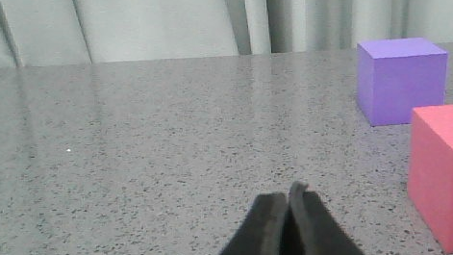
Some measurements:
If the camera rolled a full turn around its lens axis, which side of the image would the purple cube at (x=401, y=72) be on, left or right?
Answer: right
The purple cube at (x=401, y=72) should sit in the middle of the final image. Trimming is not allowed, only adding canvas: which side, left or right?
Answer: right
